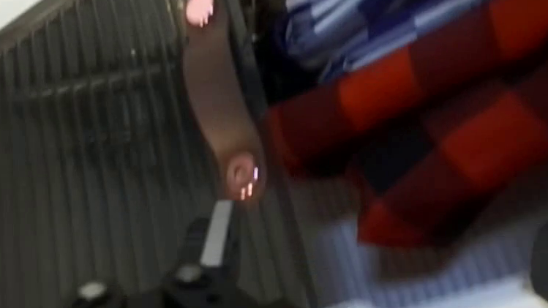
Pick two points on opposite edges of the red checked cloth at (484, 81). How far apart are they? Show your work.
Physical span ≈ 8.1 cm
Edge pixels: (455, 21), (527, 169)
Span in the image = √((527 − 455)² + (169 − 21)²) = 165 px
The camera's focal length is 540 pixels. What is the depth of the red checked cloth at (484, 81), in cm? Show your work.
Depth = focal length × physical span / span in the image = 540 × 8.1 / 165 = 26.5 cm
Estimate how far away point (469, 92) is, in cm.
27.4
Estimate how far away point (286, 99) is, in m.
0.323
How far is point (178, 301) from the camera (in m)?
0.108
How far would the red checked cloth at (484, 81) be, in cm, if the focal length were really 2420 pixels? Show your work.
Depth = focal length × physical span / span in the image = 2420 × 8.1 / 165 = 118.8 cm
